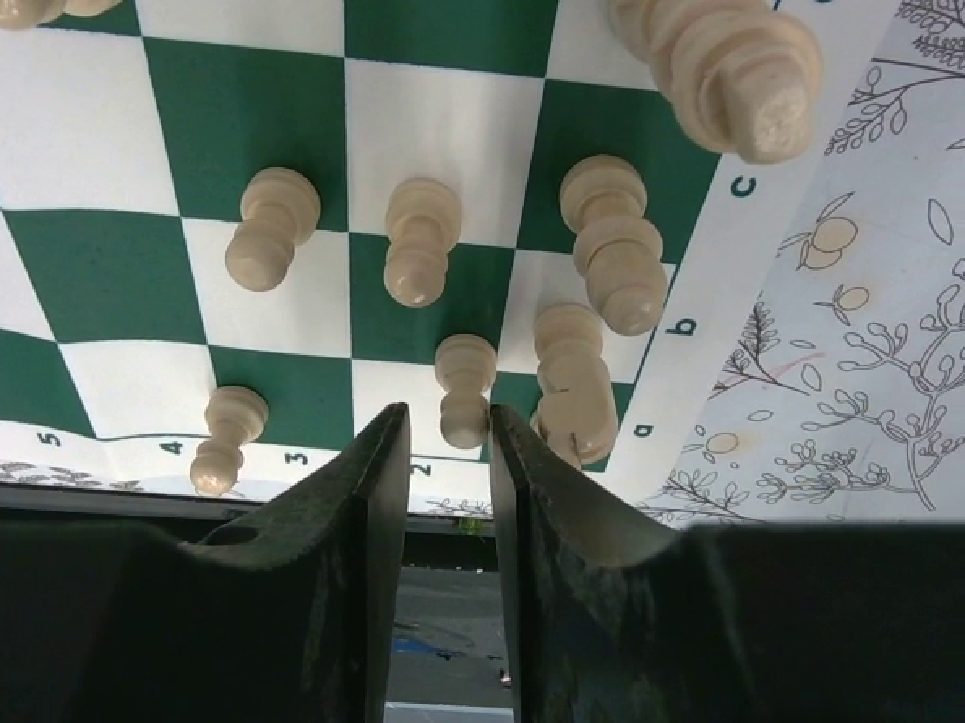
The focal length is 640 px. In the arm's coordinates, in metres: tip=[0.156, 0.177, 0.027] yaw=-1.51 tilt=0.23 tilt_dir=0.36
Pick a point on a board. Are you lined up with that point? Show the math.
Board: at (98, 146)
Spot straight below the gripper: (444, 423)
Error right in the image ~ -0.071 m
Error up in the image ~ 0.059 m
Image right, in the arm's axes = (cos(yaw), sin(yaw)) = (cos(-1.51), sin(-1.51)) = (0.061, -0.998)
Image up, in the arm's axes = (-sin(yaw), cos(yaw)) = (0.998, 0.061)
Move = error right * image right + error up * image up = -0.071 * (0.061, -0.998) + 0.059 * (0.998, 0.061) = (0.055, 0.074) m
Target = tip + move = (0.156, 0.177) + (0.055, 0.074) = (0.211, 0.251) m
Distance to move = sqrt(0.055**2 + 0.074**2) = 0.092 m
Lined up (within 0.02 m)? 0.092 >= 0.02, so no
